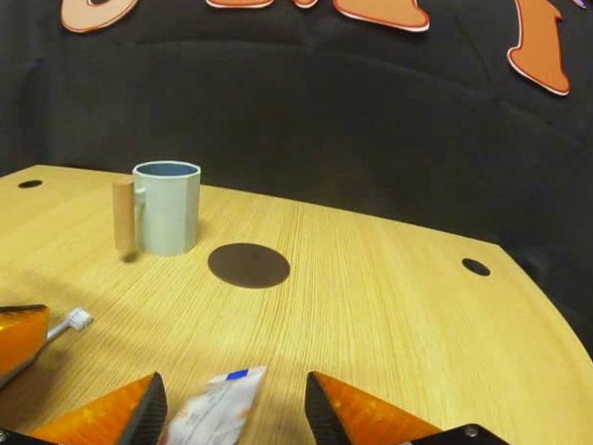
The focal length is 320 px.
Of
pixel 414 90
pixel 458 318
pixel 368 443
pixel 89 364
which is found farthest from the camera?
pixel 414 90

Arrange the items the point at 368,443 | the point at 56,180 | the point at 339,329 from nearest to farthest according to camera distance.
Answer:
the point at 368,443 → the point at 339,329 → the point at 56,180

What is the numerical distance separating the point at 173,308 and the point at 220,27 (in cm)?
47.4

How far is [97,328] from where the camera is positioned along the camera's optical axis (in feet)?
0.632

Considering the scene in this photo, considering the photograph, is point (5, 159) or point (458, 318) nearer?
point (458, 318)

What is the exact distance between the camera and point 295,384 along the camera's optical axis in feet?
0.620

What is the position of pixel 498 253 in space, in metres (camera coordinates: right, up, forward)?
(0.399, -0.055, 0.508)

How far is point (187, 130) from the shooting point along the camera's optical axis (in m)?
0.512

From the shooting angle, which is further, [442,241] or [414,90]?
[442,241]

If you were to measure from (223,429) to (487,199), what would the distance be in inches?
22.21

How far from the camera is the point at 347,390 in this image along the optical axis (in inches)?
4.68

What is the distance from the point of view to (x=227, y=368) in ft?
0.629

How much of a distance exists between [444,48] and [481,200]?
0.301 metres

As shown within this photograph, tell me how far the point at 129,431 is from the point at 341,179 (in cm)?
50.1

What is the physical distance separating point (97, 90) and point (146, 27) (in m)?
0.184

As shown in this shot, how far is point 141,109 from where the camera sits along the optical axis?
497 millimetres

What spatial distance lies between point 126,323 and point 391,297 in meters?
0.261

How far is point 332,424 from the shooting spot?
0.096 metres

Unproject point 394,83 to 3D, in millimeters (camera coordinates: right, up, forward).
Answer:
(160, 240, 419)

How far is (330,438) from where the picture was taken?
3.64 inches

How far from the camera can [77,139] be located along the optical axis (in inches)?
21.44

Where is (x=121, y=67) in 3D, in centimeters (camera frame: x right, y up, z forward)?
(-30.7, 34.5, 45.3)

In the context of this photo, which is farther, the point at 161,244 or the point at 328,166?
the point at 328,166
